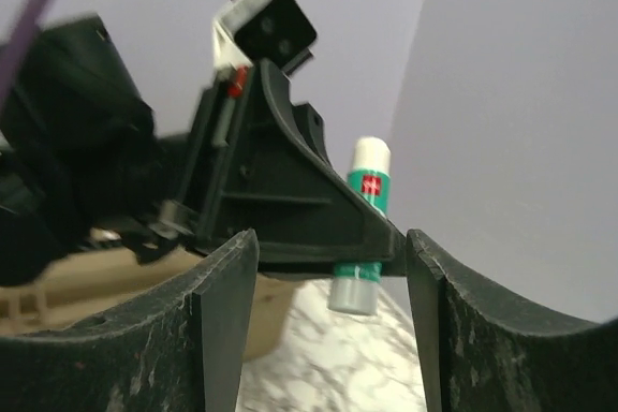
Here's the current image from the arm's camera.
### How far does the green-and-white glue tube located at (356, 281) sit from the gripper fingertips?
Roughly 2.8 centimetres.

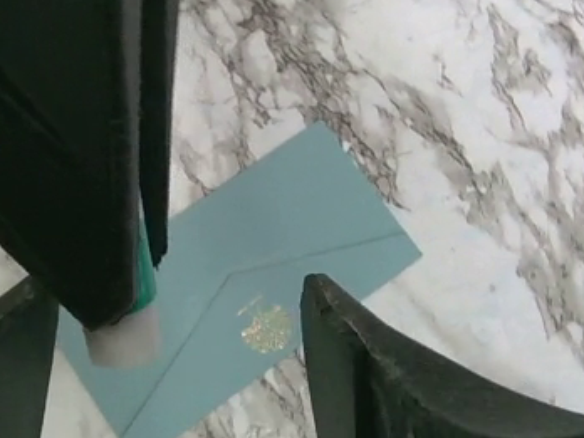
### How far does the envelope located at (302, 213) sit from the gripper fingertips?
Roughly 28.5 centimetres.

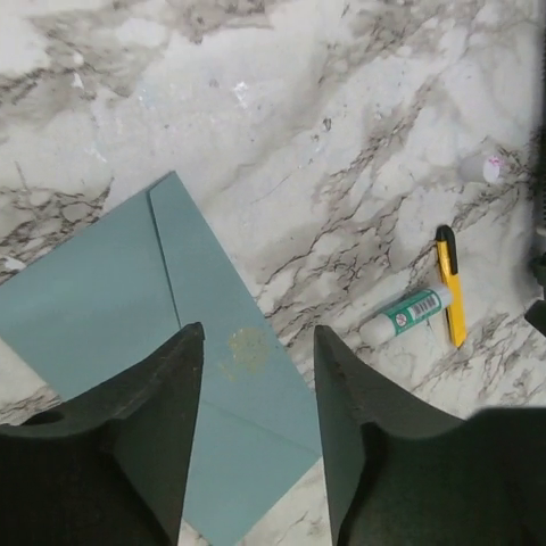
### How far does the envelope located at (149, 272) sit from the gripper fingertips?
Roughly 10.4 centimetres.

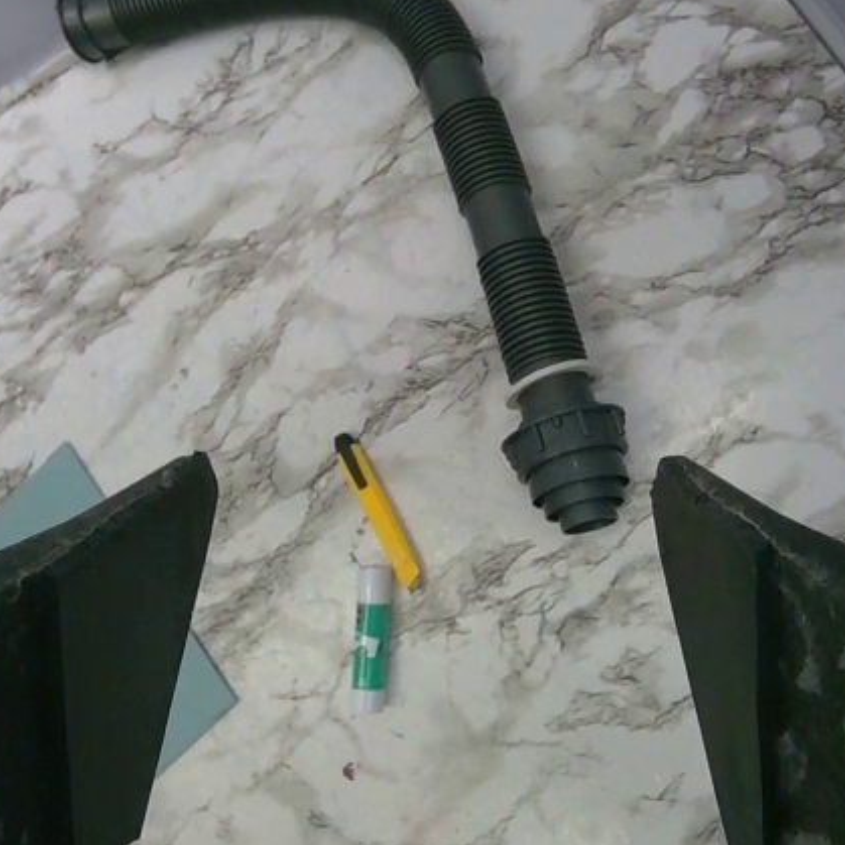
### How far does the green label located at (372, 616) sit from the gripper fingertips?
Roughly 33.5 centimetres.

